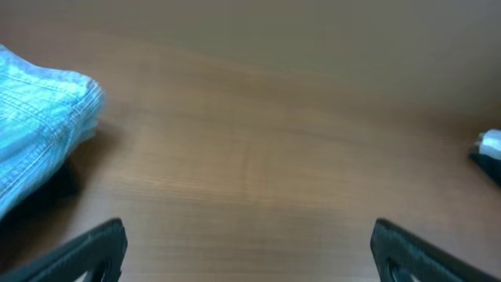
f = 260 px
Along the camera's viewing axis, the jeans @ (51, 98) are 27.5 cm out.
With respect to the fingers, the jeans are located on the left.
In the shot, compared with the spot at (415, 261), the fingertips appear higher.
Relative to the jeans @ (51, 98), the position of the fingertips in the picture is lower.
